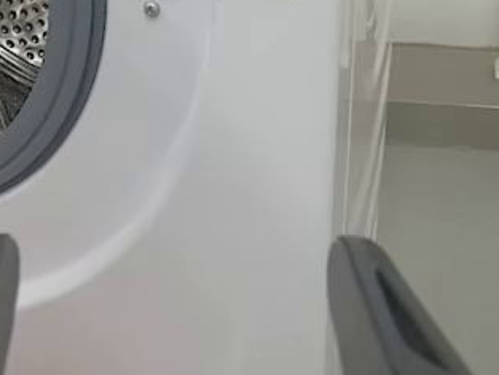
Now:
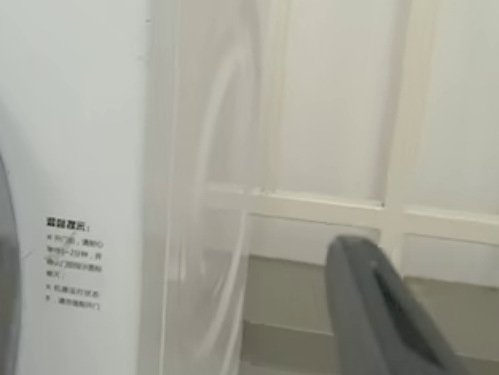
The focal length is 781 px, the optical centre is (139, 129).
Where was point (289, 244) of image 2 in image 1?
[420, 19]
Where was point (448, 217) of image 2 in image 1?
out of view
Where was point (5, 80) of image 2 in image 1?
out of view
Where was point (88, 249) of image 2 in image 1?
out of view
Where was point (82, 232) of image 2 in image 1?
out of view
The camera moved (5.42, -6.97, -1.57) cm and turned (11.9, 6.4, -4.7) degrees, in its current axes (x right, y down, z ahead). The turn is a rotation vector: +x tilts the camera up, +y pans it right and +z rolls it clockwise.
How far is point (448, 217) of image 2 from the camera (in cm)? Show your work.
Same point in image 1: out of view, so can't triangulate
Estimated depth ≈ 113.8 cm
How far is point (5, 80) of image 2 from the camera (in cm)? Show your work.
Same point in image 1: out of view, so can't triangulate
Estimated depth ≈ 37.0 cm
